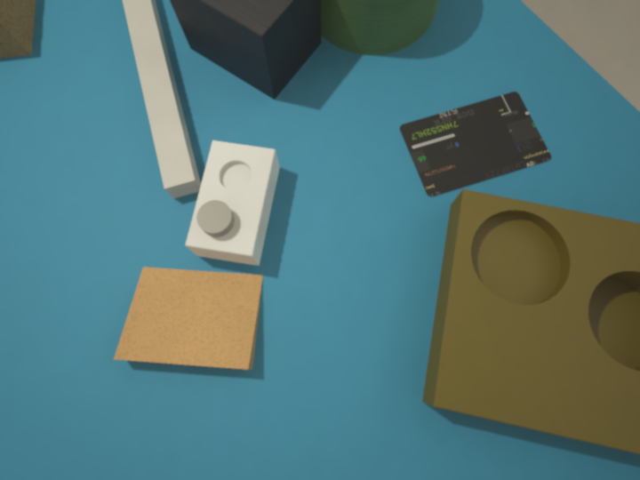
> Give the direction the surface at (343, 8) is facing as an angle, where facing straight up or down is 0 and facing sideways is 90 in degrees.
Around 90 degrees
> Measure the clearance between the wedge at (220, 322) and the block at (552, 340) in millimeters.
Around 97 mm
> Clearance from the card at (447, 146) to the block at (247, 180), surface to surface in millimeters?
Around 84 mm
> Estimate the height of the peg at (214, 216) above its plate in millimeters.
Around 8 mm
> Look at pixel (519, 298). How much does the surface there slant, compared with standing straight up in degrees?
Around 90 degrees
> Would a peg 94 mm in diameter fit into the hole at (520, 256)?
No
